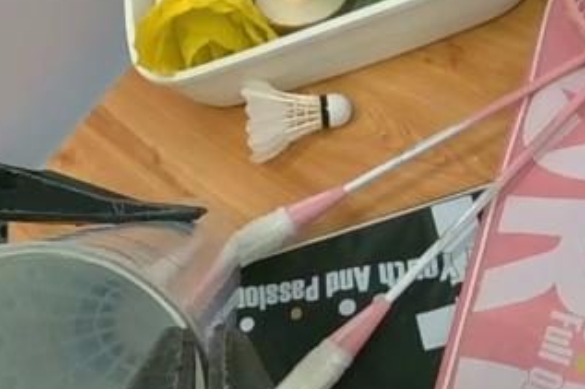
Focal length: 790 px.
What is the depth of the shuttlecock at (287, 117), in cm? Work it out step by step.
Real size ≈ 8.3 cm
Endpoints: (247, 122), (352, 110)
Size in the image = sqrt((352 - 247)^2 + (122 - 110)^2) = 106 px
Distance = focal length * real size / size in the image = 790 * 8.3 / 106 = 61.9 cm
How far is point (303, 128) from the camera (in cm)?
62.8
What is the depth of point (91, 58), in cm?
82.8
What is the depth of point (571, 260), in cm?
47.9
